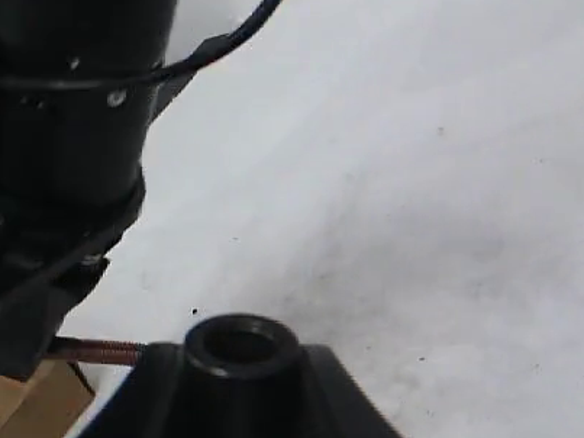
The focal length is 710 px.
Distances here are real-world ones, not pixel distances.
Between the spot at (306, 44) and the spot at (419, 409), how far is it?
~0.492 m
How far is the spot at (22, 48) from me, looking through this camera?
~0.198 m
is the spot at (419, 409) behind the spot at (64, 52) depth-wise
Return a boolean.
True
Say which is nearer to the lens: the spot at (306, 44) or the spot at (109, 44).
The spot at (109, 44)
Distance of the spot at (349, 73) from the lens?
~0.630 m
camera to the spot at (160, 209) distance pls
~0.575 m
